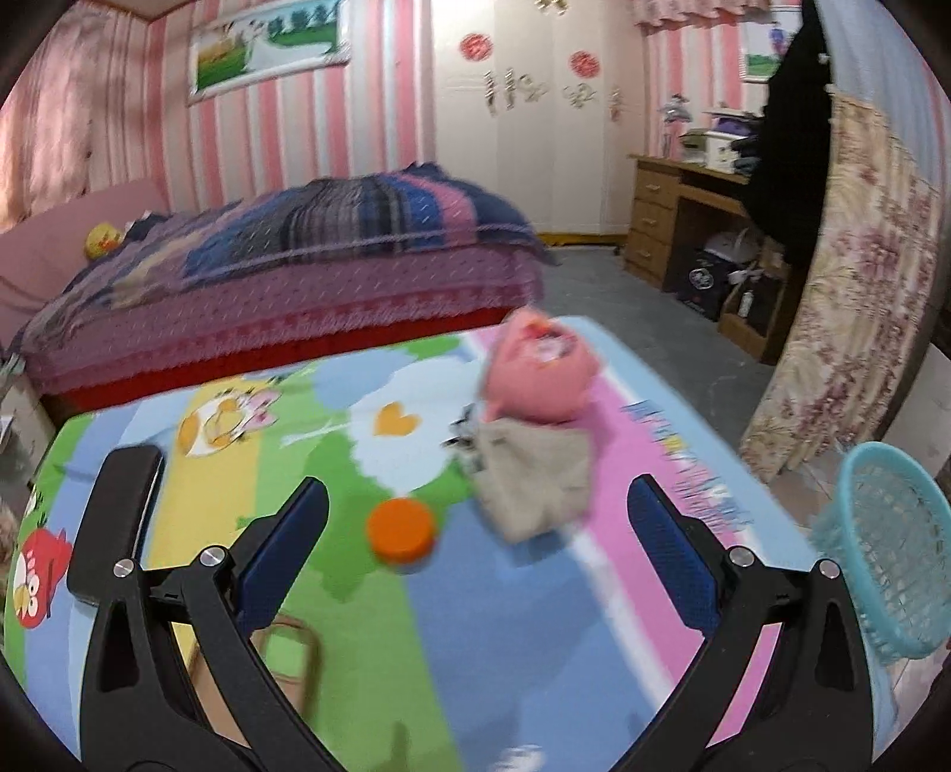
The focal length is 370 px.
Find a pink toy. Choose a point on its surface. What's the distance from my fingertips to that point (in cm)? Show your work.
Where the fingertips would meet: at (474, 474), depth ≈ 13.1 cm
Pink toy: at (538, 375), depth ≈ 23.8 cm
Ahead = object depth − fingertip depth = 23.8 − 13.1 = 10.7 cm
Right of the fingertips ≈ 4.2 cm
Down from the fingertips ≈ -3.7 cm
Straight-line distance = √(ahead² + right² + down²) = √(10.7² + 4.2² + (-3.7)²) = 12.1 cm
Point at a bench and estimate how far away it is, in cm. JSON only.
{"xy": [535, 624], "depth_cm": 15.4}
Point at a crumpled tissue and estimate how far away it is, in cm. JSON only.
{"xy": [535, 481], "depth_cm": 20.9}
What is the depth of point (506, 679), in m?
0.131
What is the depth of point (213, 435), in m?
0.250
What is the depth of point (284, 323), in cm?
90.1
